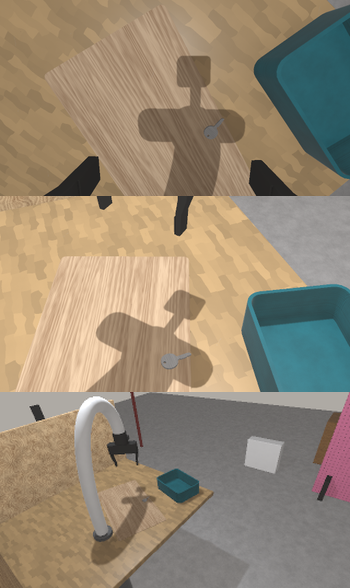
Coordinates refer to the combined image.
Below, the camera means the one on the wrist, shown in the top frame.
Operator: The spot at pixel (303, 146) — depth? Roughly is fine.
Robot: 329 millimetres
Operator: How far does the spot at pixel (328, 79) lie from the point of view of this shot? Roughly is fine.
Robot: 310 millimetres
Operator: How far is the spot at pixel (158, 123) from where the picture was taken? Roughly is fine.
Robot: 328 millimetres
Operator: quick q: the spot at pixel (197, 141) farther from cam than the spot at pixel (321, 142)? Answer yes or no.
Robot: yes
Operator: Depth estimate for the bin at (320, 87), please. Roughly is fine.
Robot: 313 millimetres
